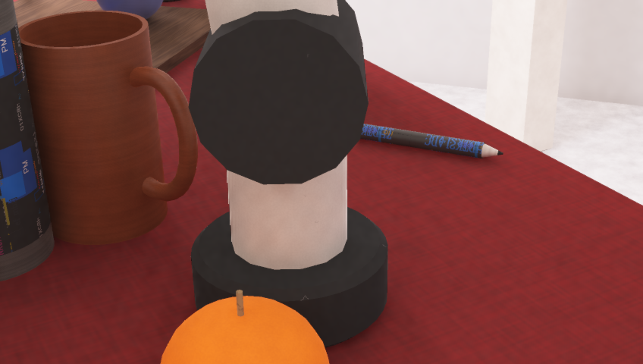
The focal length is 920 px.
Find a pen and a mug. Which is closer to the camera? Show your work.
Pen: at (428, 141), depth: about 61.8 cm
Mug: at (103, 125), depth: about 48.7 cm
Compare the depths: 48.7 < 61.8
Closer: mug
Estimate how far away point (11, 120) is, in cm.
46.0
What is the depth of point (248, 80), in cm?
37.0
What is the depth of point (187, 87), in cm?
74.2
